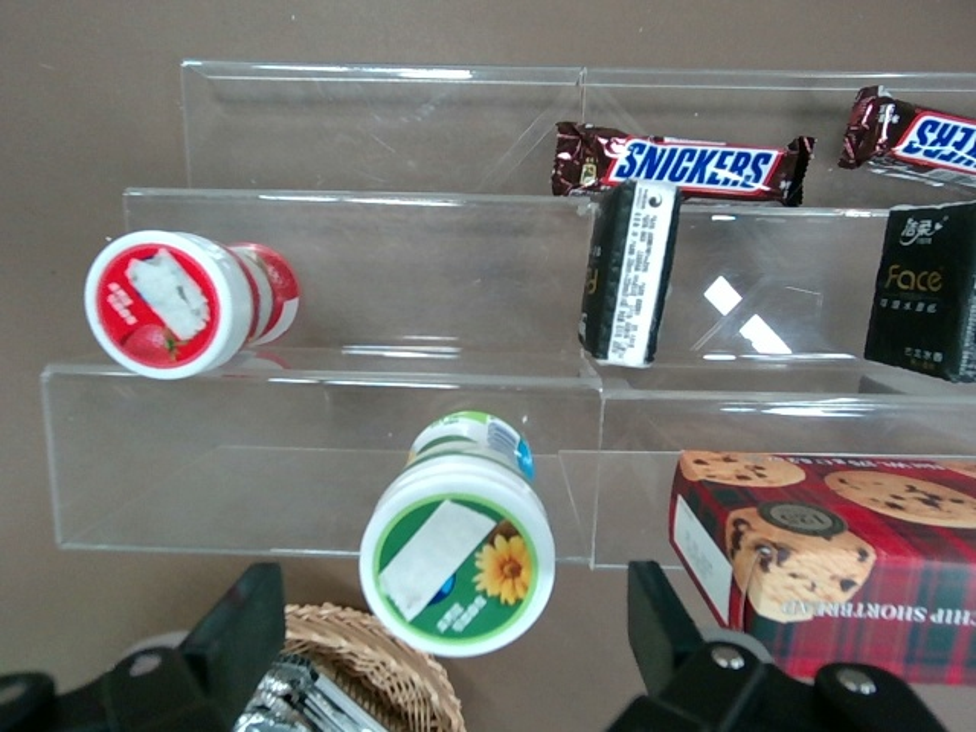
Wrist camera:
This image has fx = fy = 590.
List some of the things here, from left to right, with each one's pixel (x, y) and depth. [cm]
- red white gum bottle: [163, 305], 21.2 cm
- brown wicker basket: [406, 690], 39.1 cm
- clear acrylic display stand: [430, 250], 37.2 cm
- Snickers chocolate bar: [589, 159], 32.9 cm
- black box with barcode: [635, 229], 23.5 cm
- red plaid cookie box: [822, 560], 16.1 cm
- Snickers chocolate bar: [883, 131], 31.8 cm
- black face product box: [923, 319], 25.6 cm

